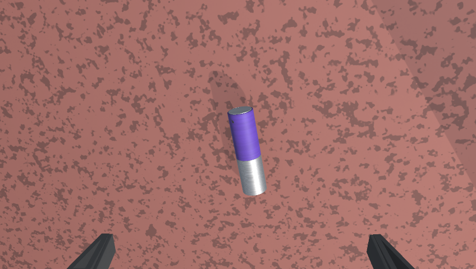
For the battery at [247, 150], what's the left/right correction for the gripper (centimeters)?
0.4 cm right

What do the fingertips have to move, sideways, up/down and forward/back, to reach the spot at [297, 59] (centimeters)?
2.9 cm right, 5.7 cm up and 7.6 cm forward

fingertips to the battery at [247, 150], forward component along the gripper's axis only (centimeters)?
6.2 cm

How far forward must the end effector still travel before its fingertips come level with the spot at [315, 156] (centimeters)?
7.1 cm

Left/right offset of the spot at [169, 10] with respect to the end effector (centimeters)?
3.8 cm left

